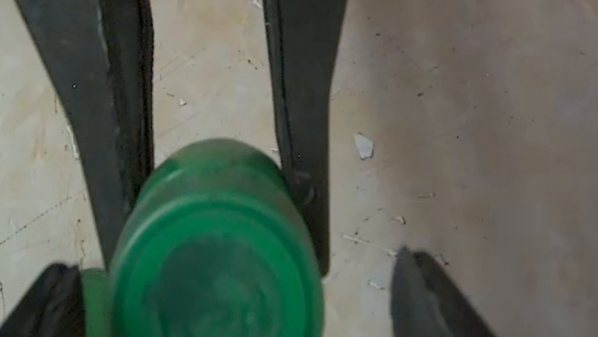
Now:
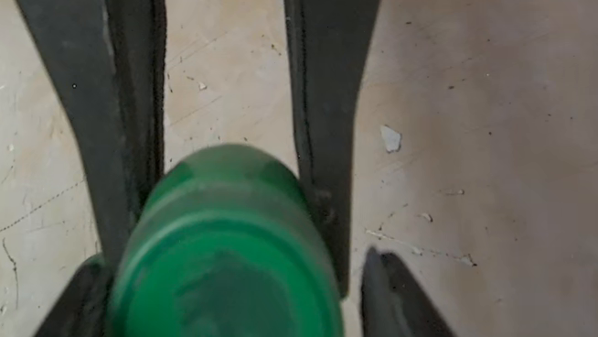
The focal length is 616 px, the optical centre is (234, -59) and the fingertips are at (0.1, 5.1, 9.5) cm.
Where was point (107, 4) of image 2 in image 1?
[101, 5]
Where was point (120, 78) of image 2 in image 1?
[113, 74]
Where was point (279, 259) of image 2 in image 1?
[264, 236]
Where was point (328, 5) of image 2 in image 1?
[302, 0]
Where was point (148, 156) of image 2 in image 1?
[139, 152]
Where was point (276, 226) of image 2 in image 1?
[261, 206]
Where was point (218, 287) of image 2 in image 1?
[208, 262]
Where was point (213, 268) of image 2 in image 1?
[203, 245]
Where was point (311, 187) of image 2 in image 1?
[292, 170]
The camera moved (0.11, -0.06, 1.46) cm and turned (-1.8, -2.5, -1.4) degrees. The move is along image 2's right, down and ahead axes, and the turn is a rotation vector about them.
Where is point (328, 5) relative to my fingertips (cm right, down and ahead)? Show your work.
Same point in image 1: (302, 0)
Lens distortion: small, but non-square pixels can throw off triangulation
Estimated depth ~ 9.6 cm
Right of the camera = (x - centre x) * depth / focal length = (328 - 234) * 9.6 / 616 = 1.5 cm
Down from the camera = (y - centre y) * depth / focal length = (5 - (-59)) * 9.6 / 616 = 1.0 cm
From the fingertips = (right, down, depth) - fingertips = (1.5, 1.0, 9.6) - (0.1, 5.1, 9.5) = (1.4, -4.1, 0.1) cm
Between the fingers? no
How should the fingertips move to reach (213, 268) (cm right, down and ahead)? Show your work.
Same point in image 1: (203, 245)
Lens distortion: small
With the camera's turn undone = (203, 245) rotated by (1.8, 2.5, 1.4) degrees = (223, 220)
Parallax in y = 220 - 268 = -48 px
Pixels from centre = 220 - (-59) = 279 px
Depth = (focal length * move down - pixels from centre * move ahead) / parallax = (616 * (-0.06) - 279 * 1.46) / (-48) = (-36.96 - 407.34) / (-48) = -444.3 / (-48) = 9.3 cm
Right of the camera ~ -0.3 cm
Down from the camera ~ 4.6 cm
From the fingertips = (right, down, depth) - fingertips = (-0.3, 4.6, 9.3) - (0.1, 5.1, 9.5) = (-0.4, -0.5, -0.2) cm
Between the fingers? yes
